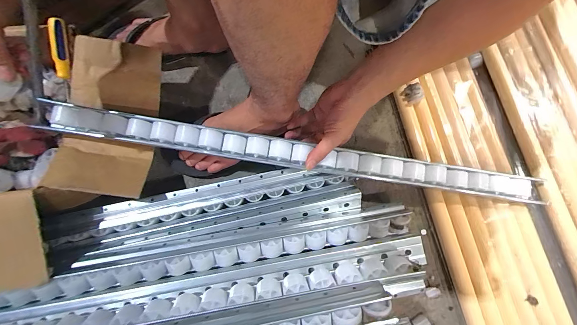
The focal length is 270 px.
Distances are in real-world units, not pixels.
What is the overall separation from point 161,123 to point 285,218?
24.2cm

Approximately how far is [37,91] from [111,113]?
0.194 m

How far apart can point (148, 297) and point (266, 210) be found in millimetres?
209

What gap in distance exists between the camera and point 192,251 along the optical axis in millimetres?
427

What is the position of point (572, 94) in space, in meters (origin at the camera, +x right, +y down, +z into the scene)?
(0.500, -0.120, 0.482)

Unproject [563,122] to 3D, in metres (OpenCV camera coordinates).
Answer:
(0.490, -0.072, 0.487)

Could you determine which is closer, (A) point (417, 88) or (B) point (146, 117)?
(B) point (146, 117)

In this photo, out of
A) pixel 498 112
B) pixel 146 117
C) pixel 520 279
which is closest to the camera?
pixel 146 117

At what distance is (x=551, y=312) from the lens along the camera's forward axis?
446 millimetres

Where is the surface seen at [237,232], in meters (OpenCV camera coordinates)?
(-0.083, 0.113, 0.444)

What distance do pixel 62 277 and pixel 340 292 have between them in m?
0.423

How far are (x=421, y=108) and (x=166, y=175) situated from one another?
0.485 metres

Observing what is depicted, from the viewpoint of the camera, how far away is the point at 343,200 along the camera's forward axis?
18.20 inches

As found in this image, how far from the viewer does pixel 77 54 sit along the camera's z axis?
0.435 meters

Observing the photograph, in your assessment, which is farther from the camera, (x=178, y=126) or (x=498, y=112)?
(x=498, y=112)

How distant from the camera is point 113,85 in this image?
45.1cm

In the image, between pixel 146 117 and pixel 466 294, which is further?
pixel 466 294

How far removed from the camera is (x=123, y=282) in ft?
1.392

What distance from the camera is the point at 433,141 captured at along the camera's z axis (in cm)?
51.2

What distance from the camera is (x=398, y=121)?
537mm

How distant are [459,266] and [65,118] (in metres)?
0.669

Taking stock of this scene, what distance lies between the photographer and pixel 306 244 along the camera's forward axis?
443mm

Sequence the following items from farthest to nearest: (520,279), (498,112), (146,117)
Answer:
(498,112) → (520,279) → (146,117)
